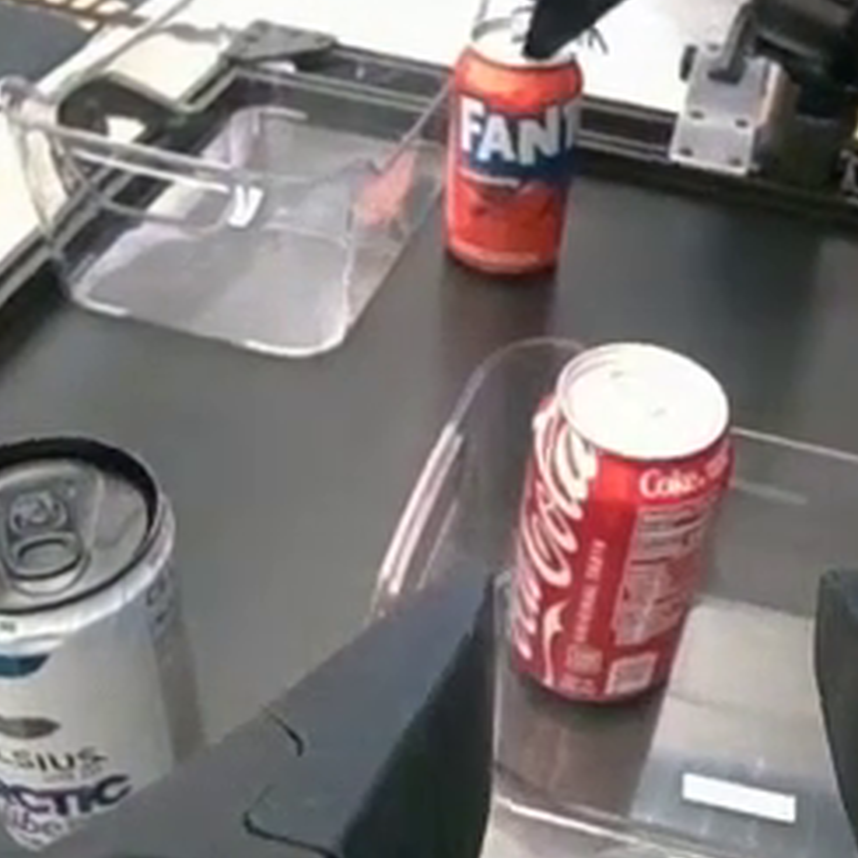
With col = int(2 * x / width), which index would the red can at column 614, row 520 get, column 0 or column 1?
Column 1.
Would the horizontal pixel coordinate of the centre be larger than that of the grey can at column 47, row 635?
Yes.
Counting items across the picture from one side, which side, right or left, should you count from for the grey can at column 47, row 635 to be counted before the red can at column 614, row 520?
Left.
